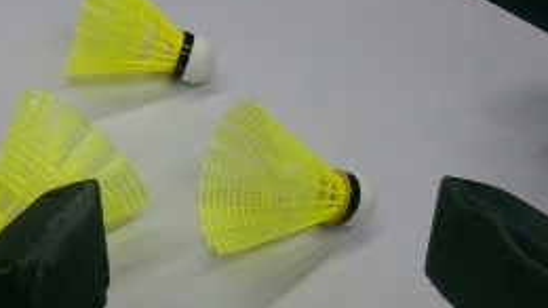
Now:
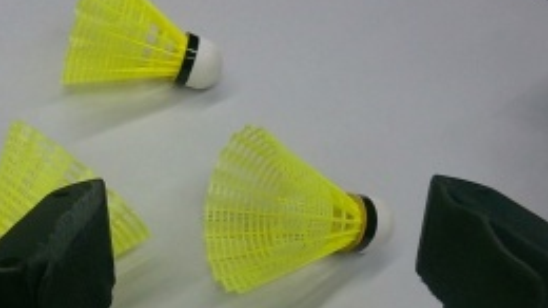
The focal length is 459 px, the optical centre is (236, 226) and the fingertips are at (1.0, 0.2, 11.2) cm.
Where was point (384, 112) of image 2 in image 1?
[369, 108]
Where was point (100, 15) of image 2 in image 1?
[104, 9]
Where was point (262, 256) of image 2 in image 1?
[253, 224]
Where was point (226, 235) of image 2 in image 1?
[219, 209]
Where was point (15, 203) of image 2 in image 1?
[25, 159]
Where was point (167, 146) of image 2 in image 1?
[164, 133]
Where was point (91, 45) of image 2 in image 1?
[95, 36]
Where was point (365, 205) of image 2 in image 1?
[349, 180]
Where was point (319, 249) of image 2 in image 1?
[306, 217]
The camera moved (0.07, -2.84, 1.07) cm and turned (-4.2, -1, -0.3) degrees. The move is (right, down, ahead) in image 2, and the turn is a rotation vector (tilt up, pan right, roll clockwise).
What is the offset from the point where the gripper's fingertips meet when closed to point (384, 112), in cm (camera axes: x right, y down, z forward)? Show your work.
Match in image 1: (369, 108)
Lens distortion: small
Without the rotation = (369, 108) rotated by (4.2, 1, 0.3) degrees = (381, 71)
Parallax in y = 71 − 112 = -41 px
Pixels from centre = 71 − 226 = -155 px
Depth = (focal length × move down − pixels from centre × move ahead) ÷ parallax = (459 × (-2.84) − (-155) × 1.07) ÷ (-41) = (-1303.56 − (-165.85)) ÷ (-41) = -1137.71 ÷ (-41) = 27.7 cm
Right of the camera = (x − centre x) × depth ÷ focal length = (384 − 236) × 27.7 ÷ 459 = 8.9 cm
Down from the camera = (y − centre y) × depth ÷ focal length = (112 − 226) × 27.7 ÷ 459 = -6.9 cm
From the fingertips = (right, down, depth) − fingertips = (8.9, -6.9, 27.7) − (1.0, 0.2, 11.2) = (7.9, -7.1, 16.5) cm
Between the fingers? no
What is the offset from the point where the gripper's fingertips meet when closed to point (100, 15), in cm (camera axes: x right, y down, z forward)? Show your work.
Match in image 1: (104, 9)
Lens distortion: small
Without the rotation = (104, 9) rotated by (4.2, 1, 0.3) degrees = (109, -33)
Parallax in y = -33 − 15 = -48 px
Pixels from centre = -33 − 226 = -259 px
Depth = (focal length × move down − pixels from centre × move ahead) ÷ parallax = (459 × (-2.84) − (-259) × 1.07) ÷ (-48) = (-1303.56 − (-277.13)) ÷ (-48) = -1026.43 ÷ (-48) = 21.4 cm
Right of the camera = (x − centre x) × depth ÷ focal length = (100 − 236) × 21.4 ÷ 459 = -6.3 cm
Down from the camera = (y − centre y) × depth ÷ focal length = (15 − 226) × 21.4 ÷ 459 = -9.8 cm
From the fingertips = (right, down, depth) − fingertips = (-6.3, -9.8, 21.4) − (1.0, 0.2, 11.2) = (-7.3, -10.0, 10.2) cm
Between the fingers? no
